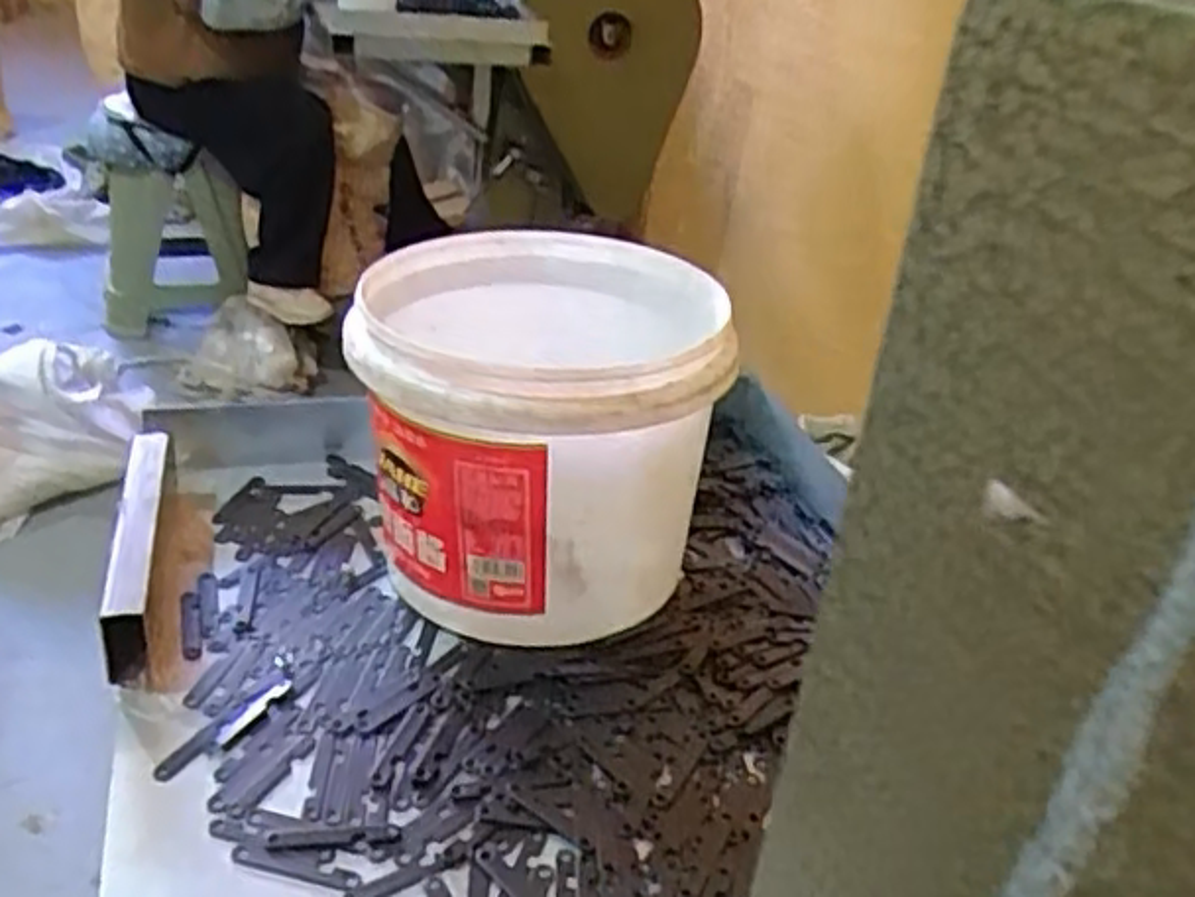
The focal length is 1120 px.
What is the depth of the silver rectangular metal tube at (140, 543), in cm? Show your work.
Endpoints: (151, 432), (116, 684)
True size ≈ 12.9 cm
Apparent size = sqrt((151 - 116)^2 + (684 - 432)^2) = 254 px
Depth = focal length * true size / apparent size = 1120 * 12.9 / 254 = 56.9 cm
